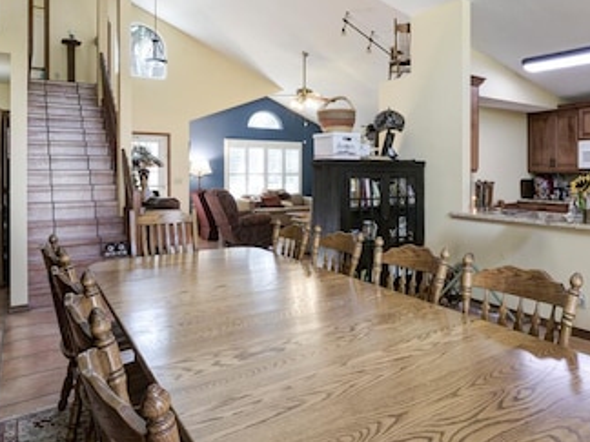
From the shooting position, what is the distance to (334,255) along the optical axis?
291cm

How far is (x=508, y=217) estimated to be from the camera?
3.64m

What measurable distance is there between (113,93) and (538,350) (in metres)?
5.27

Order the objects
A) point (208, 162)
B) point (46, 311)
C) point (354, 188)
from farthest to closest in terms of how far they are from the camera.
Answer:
point (208, 162)
point (46, 311)
point (354, 188)

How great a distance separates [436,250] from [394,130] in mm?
1129

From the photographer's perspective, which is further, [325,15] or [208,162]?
[208,162]

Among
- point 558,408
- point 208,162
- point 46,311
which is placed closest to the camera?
point 558,408

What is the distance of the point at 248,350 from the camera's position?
1438 millimetres

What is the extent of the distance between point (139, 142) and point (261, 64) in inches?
97.9

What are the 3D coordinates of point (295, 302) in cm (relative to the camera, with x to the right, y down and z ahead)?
(3, 30, 188)

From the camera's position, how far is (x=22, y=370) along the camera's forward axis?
3.41 metres

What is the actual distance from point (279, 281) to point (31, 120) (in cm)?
464

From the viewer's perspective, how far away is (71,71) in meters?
7.87

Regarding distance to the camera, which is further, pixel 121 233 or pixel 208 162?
pixel 208 162

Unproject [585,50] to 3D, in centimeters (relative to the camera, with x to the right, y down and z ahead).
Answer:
(275, -162, 396)

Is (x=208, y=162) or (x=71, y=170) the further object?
(x=208, y=162)

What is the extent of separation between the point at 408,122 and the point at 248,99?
5.80 meters

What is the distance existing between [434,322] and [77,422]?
1705 mm

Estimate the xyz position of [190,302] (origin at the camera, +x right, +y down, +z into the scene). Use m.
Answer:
(-0.37, 0.30, 1.97)

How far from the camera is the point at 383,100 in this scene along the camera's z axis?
4.50 metres

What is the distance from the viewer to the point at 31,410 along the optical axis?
286 centimetres

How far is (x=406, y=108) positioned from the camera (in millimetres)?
4192

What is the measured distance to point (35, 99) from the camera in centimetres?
602
